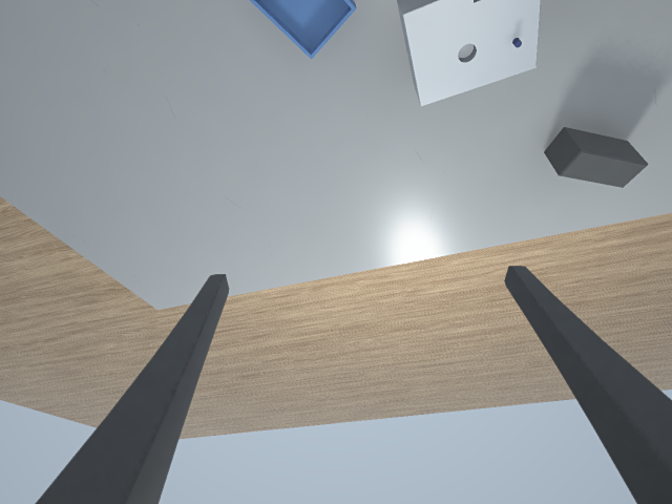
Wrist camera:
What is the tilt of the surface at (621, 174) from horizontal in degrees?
0
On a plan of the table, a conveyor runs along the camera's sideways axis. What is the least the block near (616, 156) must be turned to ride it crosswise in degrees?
76
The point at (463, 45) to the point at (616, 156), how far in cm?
23
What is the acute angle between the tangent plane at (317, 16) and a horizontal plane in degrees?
0
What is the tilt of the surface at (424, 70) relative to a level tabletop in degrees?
0
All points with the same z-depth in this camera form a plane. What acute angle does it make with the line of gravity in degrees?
39
